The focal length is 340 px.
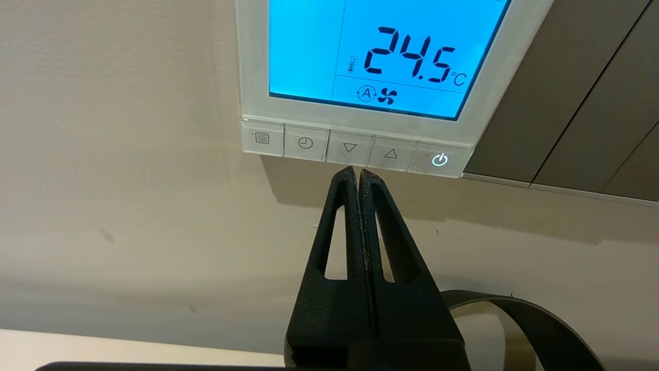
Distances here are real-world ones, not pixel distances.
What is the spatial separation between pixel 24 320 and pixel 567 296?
411mm

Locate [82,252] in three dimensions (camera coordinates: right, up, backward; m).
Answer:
(-0.155, -0.038, -0.207)

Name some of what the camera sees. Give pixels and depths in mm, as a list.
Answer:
- lit power key (438,160): 125 mm

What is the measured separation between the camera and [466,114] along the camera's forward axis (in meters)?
0.112

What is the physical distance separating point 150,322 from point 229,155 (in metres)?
0.203

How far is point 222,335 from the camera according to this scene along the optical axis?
0.282 metres

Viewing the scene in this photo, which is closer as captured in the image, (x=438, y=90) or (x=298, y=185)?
(x=438, y=90)

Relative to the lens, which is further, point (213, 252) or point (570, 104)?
point (213, 252)

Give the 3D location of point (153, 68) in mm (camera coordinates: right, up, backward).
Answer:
(-65, 45, -122)

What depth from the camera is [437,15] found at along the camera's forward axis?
0.092 meters

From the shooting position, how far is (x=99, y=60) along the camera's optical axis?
121 mm

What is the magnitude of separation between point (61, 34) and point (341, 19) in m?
0.099

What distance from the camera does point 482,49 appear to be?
97 mm

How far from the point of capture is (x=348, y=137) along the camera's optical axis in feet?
0.391

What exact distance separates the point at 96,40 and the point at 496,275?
0.231 metres

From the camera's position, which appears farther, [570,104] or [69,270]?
[69,270]

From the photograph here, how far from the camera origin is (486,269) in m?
0.203

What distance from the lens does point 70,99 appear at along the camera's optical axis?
133mm
